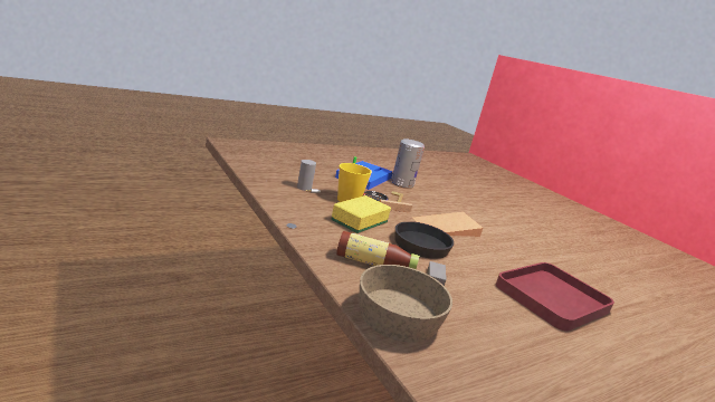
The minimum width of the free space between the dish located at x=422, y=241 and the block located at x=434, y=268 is 37mm.
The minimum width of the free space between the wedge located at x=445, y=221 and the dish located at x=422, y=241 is 8mm.
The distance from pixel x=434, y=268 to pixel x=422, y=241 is 130mm.
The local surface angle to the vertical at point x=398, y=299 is 90°.
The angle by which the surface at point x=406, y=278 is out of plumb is 10°.
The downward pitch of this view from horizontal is 20°.
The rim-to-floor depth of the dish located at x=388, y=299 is 39mm.
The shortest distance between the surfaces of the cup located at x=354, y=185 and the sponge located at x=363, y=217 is 20mm.
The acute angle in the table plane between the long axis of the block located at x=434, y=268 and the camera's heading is 5°.
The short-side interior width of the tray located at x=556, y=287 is 137mm.
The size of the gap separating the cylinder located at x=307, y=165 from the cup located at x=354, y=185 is 57mm.
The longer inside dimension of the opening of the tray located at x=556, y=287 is 162mm.
